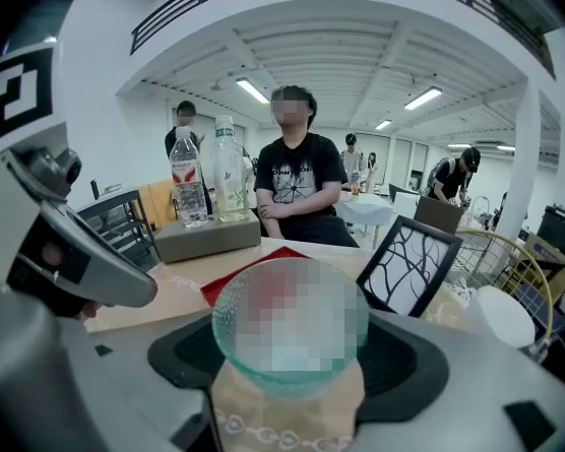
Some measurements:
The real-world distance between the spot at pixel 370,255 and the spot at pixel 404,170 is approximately 6723 mm.
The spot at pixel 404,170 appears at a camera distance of 4748 mm.
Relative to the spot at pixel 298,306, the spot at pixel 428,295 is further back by 45 mm.
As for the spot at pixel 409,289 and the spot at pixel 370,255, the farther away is the spot at pixel 370,255.
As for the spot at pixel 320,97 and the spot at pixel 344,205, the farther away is the spot at pixel 320,97.
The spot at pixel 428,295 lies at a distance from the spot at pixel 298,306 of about 186 mm.
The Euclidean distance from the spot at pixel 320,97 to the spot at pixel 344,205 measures 3282 mm.
